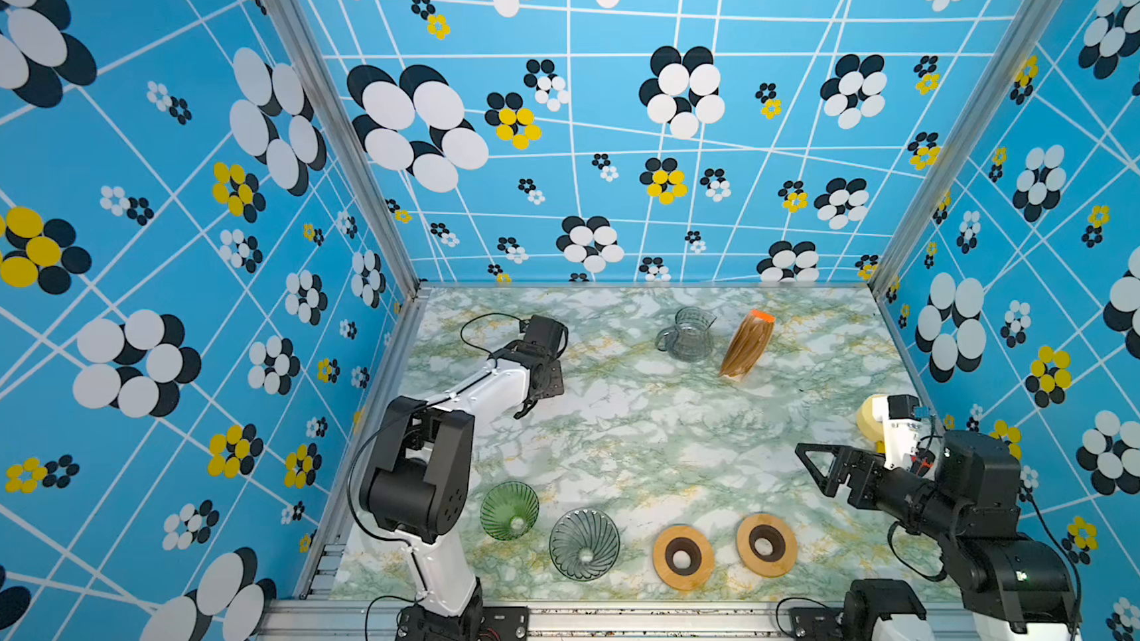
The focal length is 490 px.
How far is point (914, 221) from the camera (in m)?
1.081
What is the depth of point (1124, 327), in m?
0.668
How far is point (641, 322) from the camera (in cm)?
116.3
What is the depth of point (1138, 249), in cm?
64.9
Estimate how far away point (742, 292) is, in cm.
121.4
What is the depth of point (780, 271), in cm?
125.0
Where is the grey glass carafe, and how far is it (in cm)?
(690, 339), 103.6 cm
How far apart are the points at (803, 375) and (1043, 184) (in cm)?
51.6
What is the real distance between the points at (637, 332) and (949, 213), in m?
0.700
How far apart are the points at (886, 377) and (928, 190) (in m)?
0.402
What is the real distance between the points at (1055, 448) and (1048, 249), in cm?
31.6
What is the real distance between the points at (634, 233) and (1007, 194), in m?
0.714
